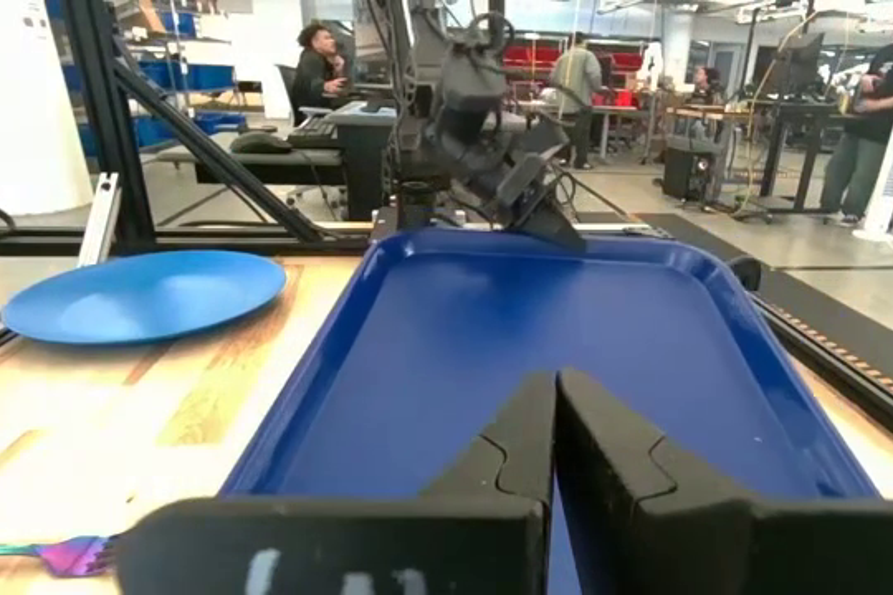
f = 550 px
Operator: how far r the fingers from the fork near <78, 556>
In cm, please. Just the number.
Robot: 30.2
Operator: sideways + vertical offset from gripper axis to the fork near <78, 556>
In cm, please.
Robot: 22.6 left, 16.4 down
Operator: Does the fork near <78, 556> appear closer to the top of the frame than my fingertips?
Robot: no
